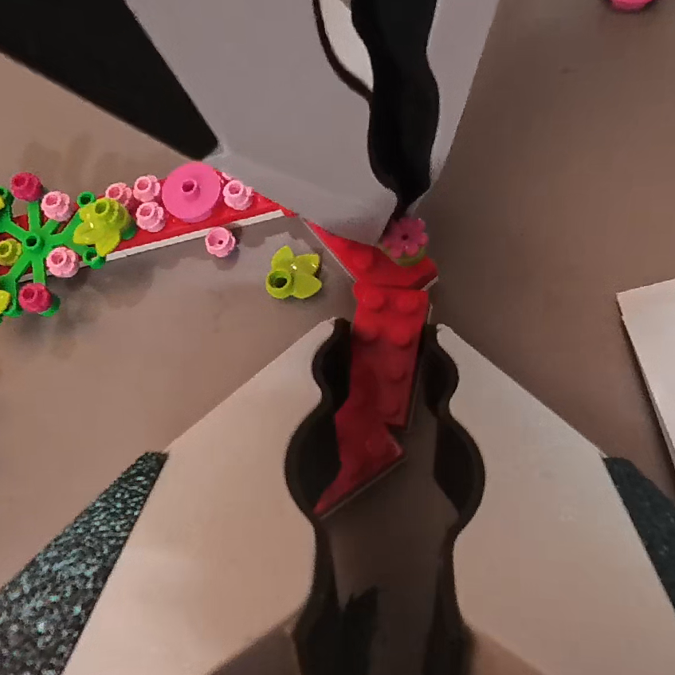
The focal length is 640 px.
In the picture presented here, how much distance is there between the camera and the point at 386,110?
11.7 cm

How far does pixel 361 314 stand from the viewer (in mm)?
147

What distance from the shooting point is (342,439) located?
0.14m

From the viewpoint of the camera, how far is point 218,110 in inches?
3.35

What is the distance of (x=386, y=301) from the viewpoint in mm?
146

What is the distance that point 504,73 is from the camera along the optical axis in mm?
173

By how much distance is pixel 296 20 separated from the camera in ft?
0.27

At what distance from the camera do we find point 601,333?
0.479ft

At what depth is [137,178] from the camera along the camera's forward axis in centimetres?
19.1

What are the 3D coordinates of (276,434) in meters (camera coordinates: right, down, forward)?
(-0.009, 0.016, 0.098)
